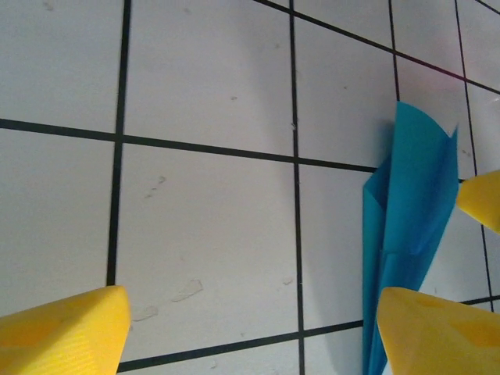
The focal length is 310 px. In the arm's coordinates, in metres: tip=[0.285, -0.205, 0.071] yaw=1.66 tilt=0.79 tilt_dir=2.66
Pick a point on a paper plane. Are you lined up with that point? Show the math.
Paper plane: at (410, 226)
Where the gripper would land if it went straight down: (188, 281)
Error right in the picture ≈ 0.154 m
Error up in the picture ≈ 0.030 m
Picture right, in the arm's axes = (cos(yaw), sin(yaw)) = (cos(1.66), sin(1.66)) = (-0.089, 0.996)
Picture up, in the arm's axes = (-sin(yaw), cos(yaw)) = (-0.996, -0.089)
Move = error right * picture right + error up * picture up = 0.154 * (-0.089, 0.996) + 0.030 * (-0.996, -0.089) = (-0.044, 0.151) m
Goal = tip + move = (0.285, -0.205) + (-0.044, 0.151) = (0.241, -0.054) m
Length of the move = sqrt((-0.044)^2 + 0.151^2) = 0.157 m
Lined up (within 0.02 m)? 0.157 >= 0.02, so no
